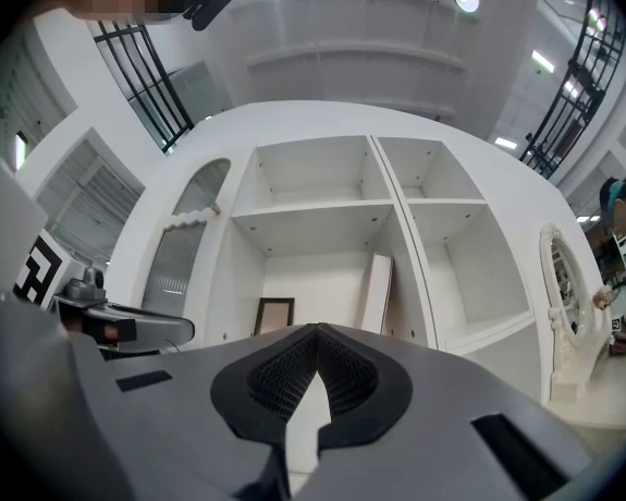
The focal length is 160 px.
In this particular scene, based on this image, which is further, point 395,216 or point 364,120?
point 364,120

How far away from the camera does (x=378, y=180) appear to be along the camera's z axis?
413mm

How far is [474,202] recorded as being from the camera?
307mm

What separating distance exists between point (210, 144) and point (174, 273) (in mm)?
1374

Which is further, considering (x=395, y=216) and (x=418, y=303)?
(x=395, y=216)

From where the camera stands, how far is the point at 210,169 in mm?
482

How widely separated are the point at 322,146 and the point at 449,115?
413.4 centimetres

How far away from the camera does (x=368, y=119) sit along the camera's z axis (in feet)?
3.29

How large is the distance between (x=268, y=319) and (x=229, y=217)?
31.1cm

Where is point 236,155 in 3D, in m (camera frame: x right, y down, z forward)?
(-0.262, -0.318, 0.481)

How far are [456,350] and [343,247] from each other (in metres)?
0.40

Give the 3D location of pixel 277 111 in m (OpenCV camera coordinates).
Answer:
(-0.371, -1.344, 1.285)

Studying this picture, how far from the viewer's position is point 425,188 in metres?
0.60

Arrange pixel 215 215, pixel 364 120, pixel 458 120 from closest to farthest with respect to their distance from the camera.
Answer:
pixel 215 215, pixel 364 120, pixel 458 120

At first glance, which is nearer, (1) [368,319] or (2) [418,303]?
(2) [418,303]

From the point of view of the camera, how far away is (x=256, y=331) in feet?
1.48

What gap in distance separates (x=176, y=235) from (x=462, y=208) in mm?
765

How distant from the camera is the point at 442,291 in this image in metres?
0.45

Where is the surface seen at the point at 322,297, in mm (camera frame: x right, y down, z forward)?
(29, 147, 499)

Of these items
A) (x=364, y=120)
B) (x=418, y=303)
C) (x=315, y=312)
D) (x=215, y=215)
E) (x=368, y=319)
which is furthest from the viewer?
(x=364, y=120)

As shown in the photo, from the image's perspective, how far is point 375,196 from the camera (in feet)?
1.53

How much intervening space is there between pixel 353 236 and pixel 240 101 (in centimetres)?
350.5

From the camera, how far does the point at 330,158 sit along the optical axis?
54.8cm
